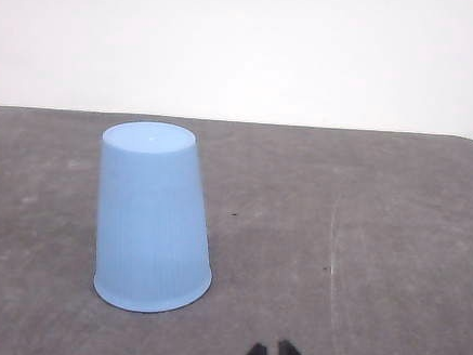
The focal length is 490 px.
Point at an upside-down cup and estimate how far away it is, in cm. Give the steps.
Position in the image: (152, 215)
Opposite edges: (153, 122), (153, 312)
Span in pixels = 312 − 122 = 190 px
Actual span ≈ 12.5 cm
Depth = focal length × actual span / span in pixels = 490 × 12.5 / 190 = 32.2 cm
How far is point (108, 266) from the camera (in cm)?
32.4
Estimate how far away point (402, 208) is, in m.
0.502
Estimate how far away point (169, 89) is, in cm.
67.6
